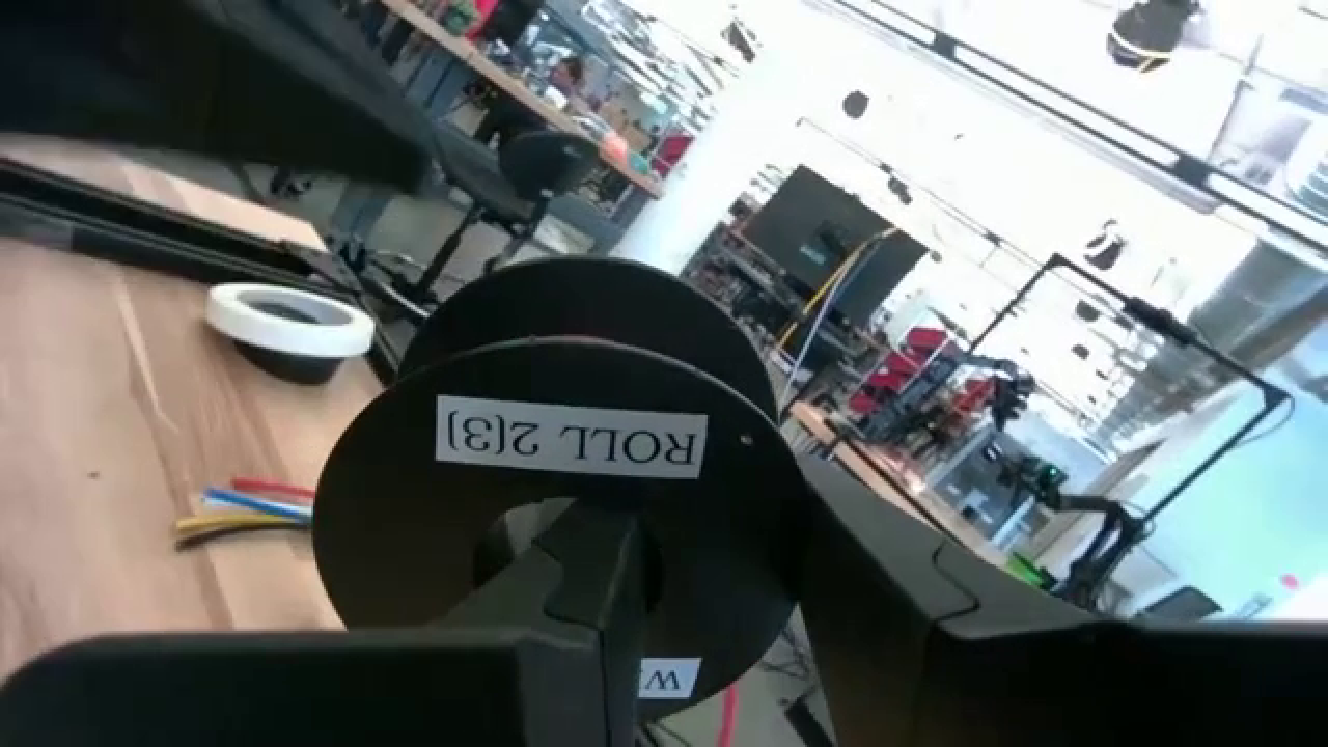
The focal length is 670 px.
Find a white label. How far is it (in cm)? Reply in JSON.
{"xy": [494, 432], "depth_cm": 8.9}
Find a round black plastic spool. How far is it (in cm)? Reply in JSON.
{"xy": [407, 511], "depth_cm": 9.3}
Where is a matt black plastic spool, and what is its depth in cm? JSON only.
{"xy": [301, 370], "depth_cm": 49.6}
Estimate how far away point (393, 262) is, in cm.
270.6
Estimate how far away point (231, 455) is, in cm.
40.2
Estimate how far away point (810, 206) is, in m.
2.85
